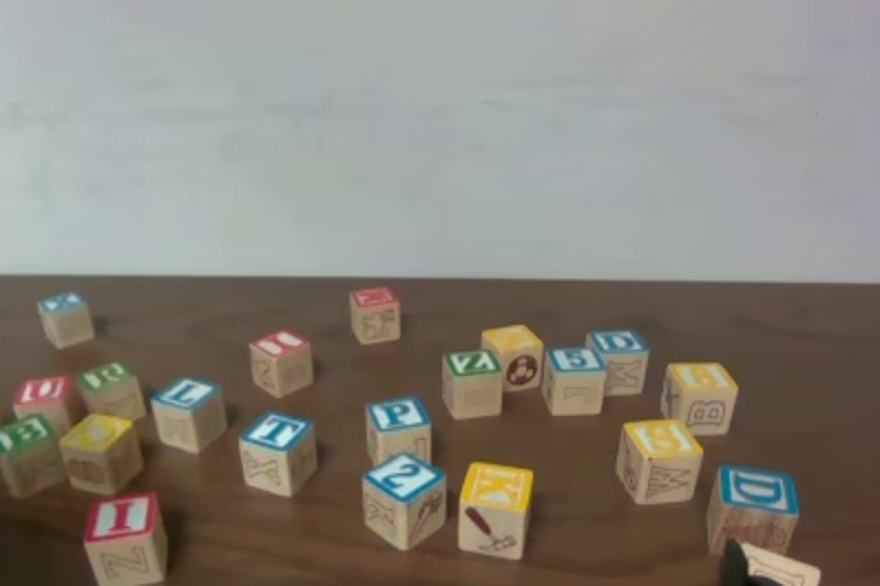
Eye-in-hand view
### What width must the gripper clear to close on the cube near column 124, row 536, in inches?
approximately 1.3in

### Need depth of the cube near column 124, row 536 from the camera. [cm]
approximately 31.7cm

